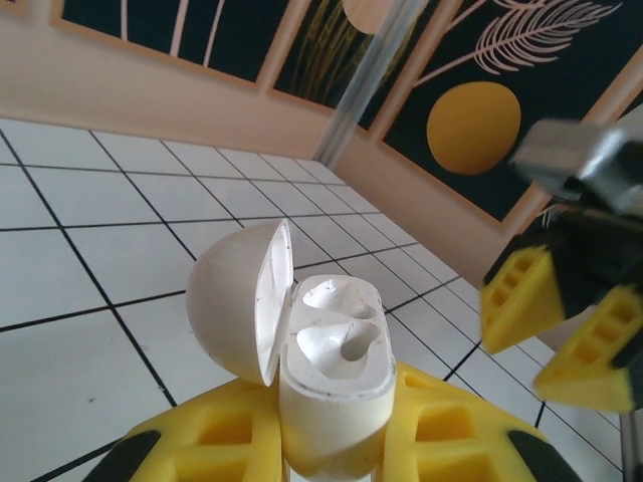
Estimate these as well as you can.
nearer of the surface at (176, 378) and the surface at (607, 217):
surface at (607, 217)
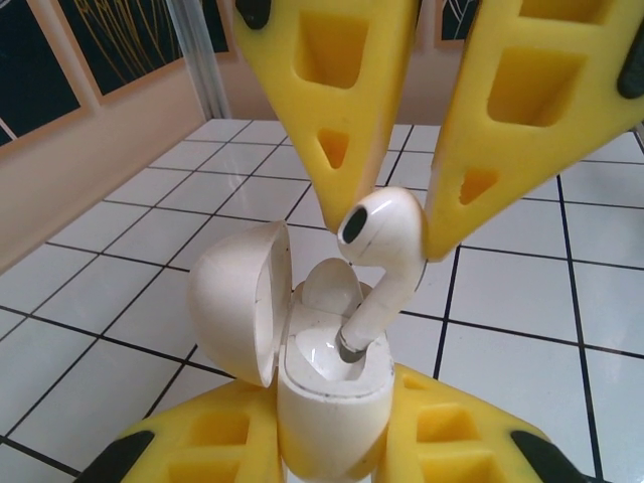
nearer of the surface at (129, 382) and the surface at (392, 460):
surface at (392, 460)
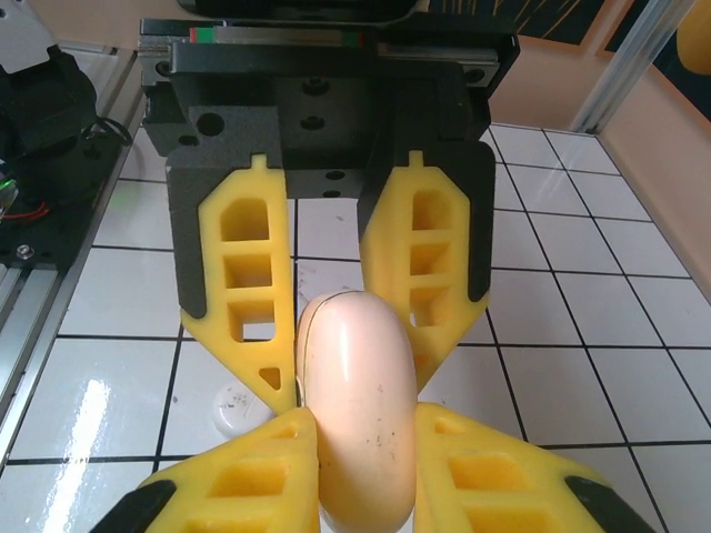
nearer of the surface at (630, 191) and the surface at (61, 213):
surface at (61, 213)
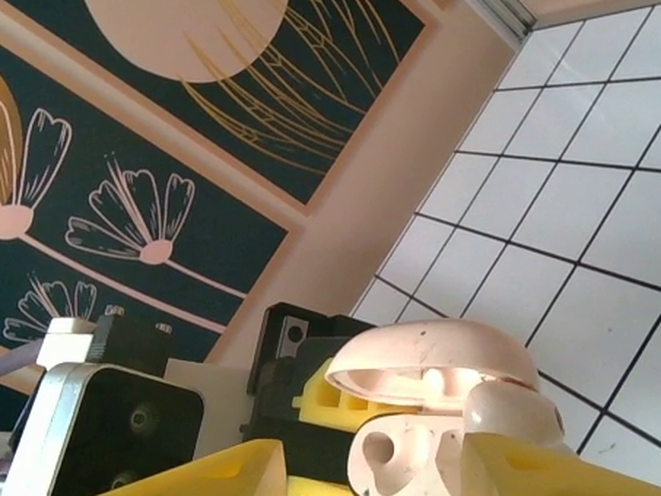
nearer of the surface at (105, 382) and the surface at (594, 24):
surface at (105, 382)
